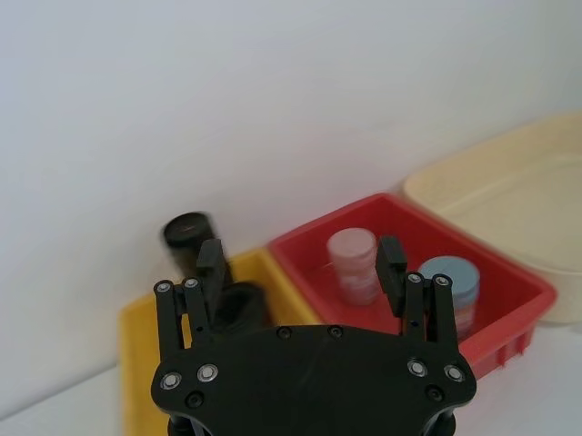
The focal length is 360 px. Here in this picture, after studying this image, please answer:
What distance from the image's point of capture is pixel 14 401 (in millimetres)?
367

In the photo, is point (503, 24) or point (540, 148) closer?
point (503, 24)

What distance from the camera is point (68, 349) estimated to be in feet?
1.23

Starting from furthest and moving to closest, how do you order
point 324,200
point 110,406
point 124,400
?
point 324,200 > point 110,406 > point 124,400

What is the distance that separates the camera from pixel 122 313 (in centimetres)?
38.6

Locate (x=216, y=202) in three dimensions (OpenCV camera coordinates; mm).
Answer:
(-79, -19, 387)

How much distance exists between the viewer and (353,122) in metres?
0.44

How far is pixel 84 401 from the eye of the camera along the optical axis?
377 millimetres

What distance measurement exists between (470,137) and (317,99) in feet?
0.93

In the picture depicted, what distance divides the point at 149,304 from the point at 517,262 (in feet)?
1.23

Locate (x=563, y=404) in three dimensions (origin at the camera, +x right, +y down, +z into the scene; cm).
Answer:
(23.2, 15.8, 30.2)

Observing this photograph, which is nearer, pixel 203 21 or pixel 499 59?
pixel 203 21

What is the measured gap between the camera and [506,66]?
0.53 metres

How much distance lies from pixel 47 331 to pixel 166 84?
0.894 ft

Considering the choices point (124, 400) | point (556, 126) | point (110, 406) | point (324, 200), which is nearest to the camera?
point (124, 400)

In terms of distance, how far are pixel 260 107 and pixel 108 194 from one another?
17.3 cm

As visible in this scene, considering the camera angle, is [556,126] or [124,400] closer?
[124,400]

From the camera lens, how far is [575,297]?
329 mm

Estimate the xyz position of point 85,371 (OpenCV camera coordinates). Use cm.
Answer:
(-22.9, 17.0, 39.5)

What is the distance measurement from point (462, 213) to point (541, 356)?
259 mm

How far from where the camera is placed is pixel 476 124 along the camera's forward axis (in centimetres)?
54.4

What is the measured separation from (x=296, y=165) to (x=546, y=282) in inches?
10.65

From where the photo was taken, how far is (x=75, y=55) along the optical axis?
286 mm
